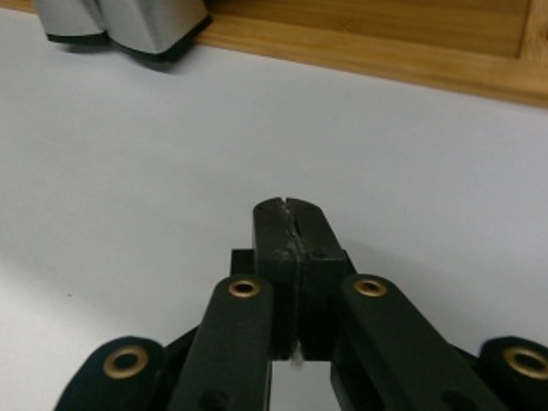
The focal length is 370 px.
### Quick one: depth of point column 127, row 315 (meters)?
0.153m

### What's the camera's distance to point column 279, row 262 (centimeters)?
7.7cm

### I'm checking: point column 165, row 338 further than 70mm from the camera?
yes

